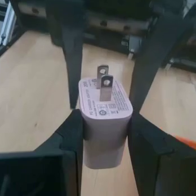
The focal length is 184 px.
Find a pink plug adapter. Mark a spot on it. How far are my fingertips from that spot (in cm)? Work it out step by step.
Where the fingertips would meet: at (107, 125), depth ≈ 10.9 cm
Pink plug adapter: at (104, 120), depth ≈ 9.0 cm
Forward = object depth - fingertip depth = 9.0 - 10.9 = -1.9 cm
Right of the fingertips ≈ -0.3 cm
Down from the fingertips ≈ -0.6 cm
Distance = √(forward² + right² + down²) = √((-1.9)² + (-0.3)² + (-0.6)²) = 2.0 cm
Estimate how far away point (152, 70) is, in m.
0.134
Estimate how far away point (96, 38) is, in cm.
50.6
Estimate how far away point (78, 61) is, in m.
0.133
